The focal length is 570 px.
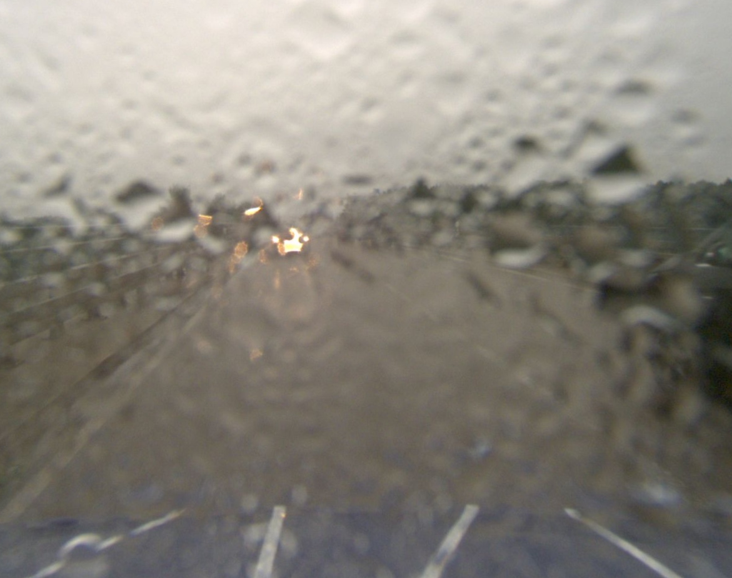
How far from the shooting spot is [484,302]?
10397mm

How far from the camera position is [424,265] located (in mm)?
17123

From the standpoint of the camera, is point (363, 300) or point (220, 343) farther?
point (363, 300)

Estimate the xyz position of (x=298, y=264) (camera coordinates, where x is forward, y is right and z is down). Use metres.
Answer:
(18.52, -2.27, -0.80)

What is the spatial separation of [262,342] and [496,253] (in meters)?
14.4

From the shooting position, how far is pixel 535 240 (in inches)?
753

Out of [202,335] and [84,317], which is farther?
[202,335]

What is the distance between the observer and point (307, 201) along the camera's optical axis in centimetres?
6415

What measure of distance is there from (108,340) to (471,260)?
1330cm

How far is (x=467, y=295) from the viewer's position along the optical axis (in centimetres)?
1119

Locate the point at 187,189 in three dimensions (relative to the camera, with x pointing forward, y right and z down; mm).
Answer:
(56780, -18795, -10327)

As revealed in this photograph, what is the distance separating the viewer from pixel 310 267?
16.8m

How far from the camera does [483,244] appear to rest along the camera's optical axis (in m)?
20.5

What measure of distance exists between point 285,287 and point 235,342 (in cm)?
490

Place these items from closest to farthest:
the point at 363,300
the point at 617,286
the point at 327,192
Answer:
1. the point at 363,300
2. the point at 617,286
3. the point at 327,192

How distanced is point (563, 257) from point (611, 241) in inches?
86.7

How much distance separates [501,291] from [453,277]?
2.69 m

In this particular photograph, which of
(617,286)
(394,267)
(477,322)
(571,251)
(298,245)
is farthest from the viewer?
(298,245)

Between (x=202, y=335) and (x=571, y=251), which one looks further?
(x=571, y=251)

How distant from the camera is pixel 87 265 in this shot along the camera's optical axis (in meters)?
14.4

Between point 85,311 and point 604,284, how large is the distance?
981cm

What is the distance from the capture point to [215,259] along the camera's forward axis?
68.9 feet

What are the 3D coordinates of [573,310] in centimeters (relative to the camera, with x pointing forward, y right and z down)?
(952, 314, 29)
